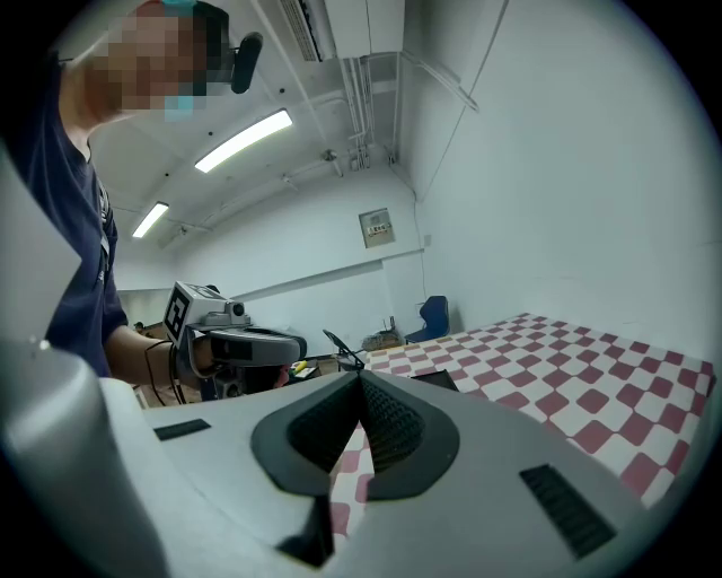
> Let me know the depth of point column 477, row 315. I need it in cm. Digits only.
145.6
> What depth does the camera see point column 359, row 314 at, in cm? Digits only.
274.0
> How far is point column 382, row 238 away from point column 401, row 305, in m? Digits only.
1.077
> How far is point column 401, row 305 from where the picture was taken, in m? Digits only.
2.624
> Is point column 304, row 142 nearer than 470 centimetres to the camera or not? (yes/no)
yes
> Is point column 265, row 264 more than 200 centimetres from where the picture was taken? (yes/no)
yes
